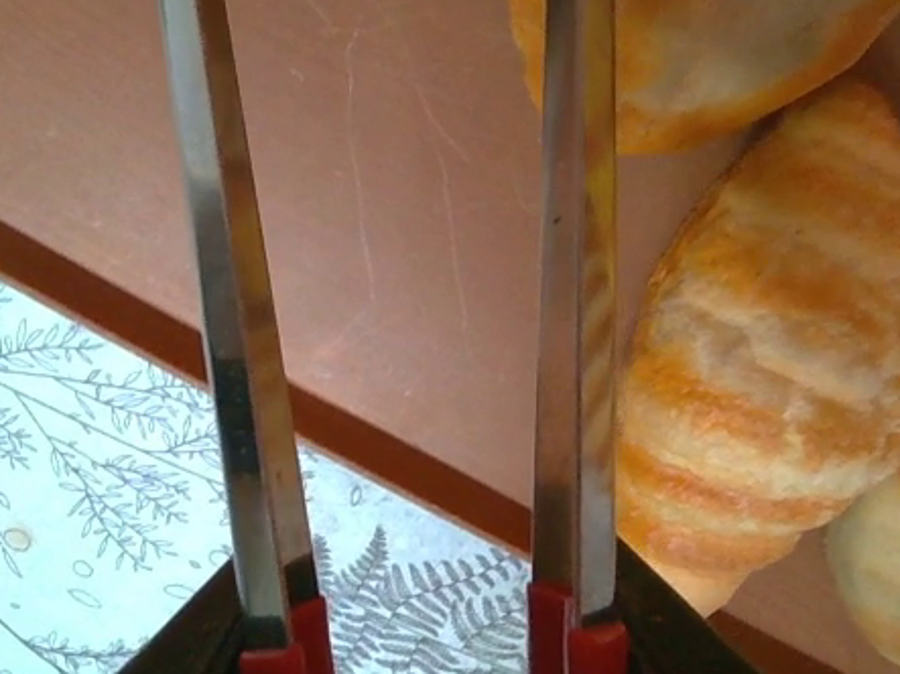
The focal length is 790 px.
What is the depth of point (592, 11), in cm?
7.2
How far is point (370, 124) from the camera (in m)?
0.198
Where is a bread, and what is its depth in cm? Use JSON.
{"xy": [783, 344], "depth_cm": 16.6}
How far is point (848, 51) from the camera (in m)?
0.153
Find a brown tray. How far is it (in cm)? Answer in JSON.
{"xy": [7, 90], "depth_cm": 20.1}
